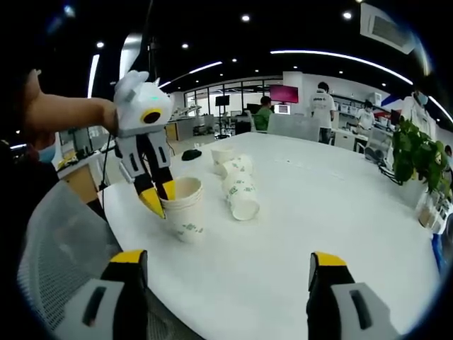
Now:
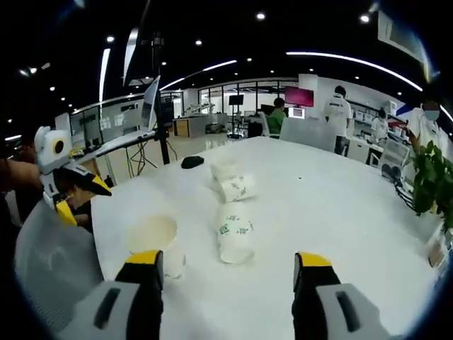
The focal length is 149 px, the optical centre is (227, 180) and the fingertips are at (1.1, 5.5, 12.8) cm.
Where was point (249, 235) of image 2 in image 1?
[254, 193]
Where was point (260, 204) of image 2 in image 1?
[258, 182]
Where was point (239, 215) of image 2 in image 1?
[243, 180]
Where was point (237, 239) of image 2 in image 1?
[245, 195]
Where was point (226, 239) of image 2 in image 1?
[235, 198]
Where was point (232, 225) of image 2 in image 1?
[239, 186]
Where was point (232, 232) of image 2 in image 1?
[240, 190]
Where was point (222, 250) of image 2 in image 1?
[233, 208]
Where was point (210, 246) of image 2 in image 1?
[221, 212]
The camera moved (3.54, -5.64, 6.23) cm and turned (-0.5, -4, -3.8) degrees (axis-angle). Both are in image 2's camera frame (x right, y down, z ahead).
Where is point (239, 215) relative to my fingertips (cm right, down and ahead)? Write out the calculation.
Match in image 1: (243, 180)
Lens distortion: small
Corrected for the turn = (243, 180) rotated by (0.5, 4, 3.8) degrees = (254, 180)
Shift in y = 180 - 215 = -35 px
Pixels from centre = 180 - 180 = 0 px
Depth = (focal length * move down - pixels from centre * move ahead) / shift = (149 * (-5.64) - 0 * 6.23) / (-35) = (-840.36 - 0) / (-35) = -840.36 / (-35) = 24.0 cm
Right of the camera = (x - centre x) * depth / focal length = (239 - 227) * 24.0 / 149 = 1.9 cm
Down from the camera = (y - centre y) * depth / focal length = (215 - 180) * 24.0 / 149 = 5.6 cm
From the fingertips = (right, down, depth) - fingertips = (1.9, 5.6, 24.0) - (1.1, 5.5, 12.8) = (0.8, 0.1, 11.2) cm
Is that point where the fingertips would close? no
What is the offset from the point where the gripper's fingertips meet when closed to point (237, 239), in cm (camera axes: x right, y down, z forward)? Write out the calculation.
Match in image 1: (245, 195)
Lens distortion: too large to triangulate
Estimated depth ~ 20.0 cm
Right of the camera ~ 1.4 cm
Down from the camera ~ 8.4 cm
From the fingertips = (right, down, depth) - fingertips = (1.4, 8.4, 20.0) - (1.1, 5.5, 12.8) = (0.3, 2.9, 7.2) cm
Is that point where the fingertips would close? no
